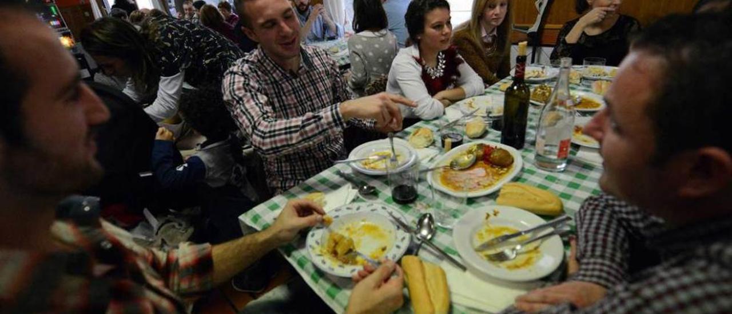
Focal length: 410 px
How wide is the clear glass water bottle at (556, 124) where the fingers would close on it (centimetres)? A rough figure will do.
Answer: 9 centimetres
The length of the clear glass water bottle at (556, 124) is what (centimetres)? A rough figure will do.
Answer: 30 centimetres
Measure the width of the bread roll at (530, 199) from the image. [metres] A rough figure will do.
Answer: 0.05 metres
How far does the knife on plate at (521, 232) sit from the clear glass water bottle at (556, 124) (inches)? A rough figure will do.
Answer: 17 inches
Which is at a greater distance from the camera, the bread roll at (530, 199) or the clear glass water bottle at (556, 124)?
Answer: The clear glass water bottle
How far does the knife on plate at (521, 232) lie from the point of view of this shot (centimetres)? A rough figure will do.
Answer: 81 centimetres
